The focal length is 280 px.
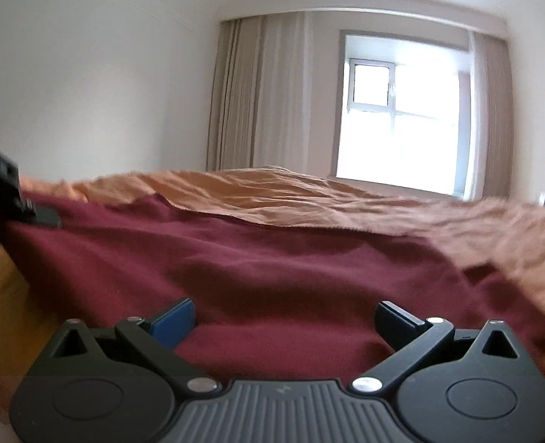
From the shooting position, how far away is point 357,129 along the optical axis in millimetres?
3221

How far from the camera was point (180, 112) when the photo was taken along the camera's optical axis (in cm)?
255.4

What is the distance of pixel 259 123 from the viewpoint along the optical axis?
9.550ft

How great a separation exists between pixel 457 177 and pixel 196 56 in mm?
3191

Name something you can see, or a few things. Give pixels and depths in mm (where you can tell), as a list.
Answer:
- bright window (399, 124)
- orange bedsheet (305, 196)
- dark red garment (267, 272): 197 mm

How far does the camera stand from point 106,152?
1817 mm

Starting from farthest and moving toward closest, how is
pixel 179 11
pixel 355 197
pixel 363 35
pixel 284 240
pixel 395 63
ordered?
pixel 395 63, pixel 363 35, pixel 179 11, pixel 355 197, pixel 284 240

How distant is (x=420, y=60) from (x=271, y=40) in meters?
1.770

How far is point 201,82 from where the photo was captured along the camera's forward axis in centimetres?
275.2

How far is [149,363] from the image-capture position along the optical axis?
0.212ft

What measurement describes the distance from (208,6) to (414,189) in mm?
3003

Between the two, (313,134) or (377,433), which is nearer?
(377,433)

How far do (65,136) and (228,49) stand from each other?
2.181 m

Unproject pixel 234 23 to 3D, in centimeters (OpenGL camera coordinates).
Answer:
(-48.4, 236.8, -274.7)

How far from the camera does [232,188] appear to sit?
675mm

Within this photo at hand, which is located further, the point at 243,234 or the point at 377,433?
the point at 243,234

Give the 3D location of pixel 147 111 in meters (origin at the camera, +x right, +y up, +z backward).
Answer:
(-1.083, 0.950, -2.134)

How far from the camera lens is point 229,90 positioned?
294.1 cm
